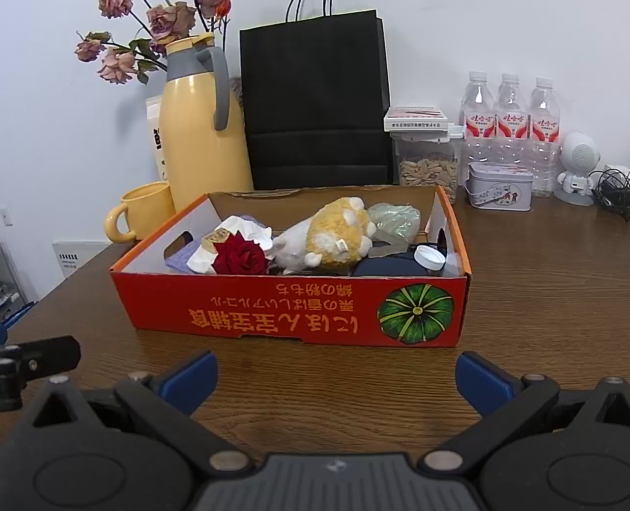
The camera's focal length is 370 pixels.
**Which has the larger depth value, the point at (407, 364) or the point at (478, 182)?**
the point at (478, 182)

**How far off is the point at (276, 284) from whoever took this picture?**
roughly 284 mm

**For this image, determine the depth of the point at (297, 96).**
roughly 590 mm

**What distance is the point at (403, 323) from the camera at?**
roughly 280 mm

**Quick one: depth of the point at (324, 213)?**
roughly 367 mm

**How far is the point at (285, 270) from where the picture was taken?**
roughly 412 mm

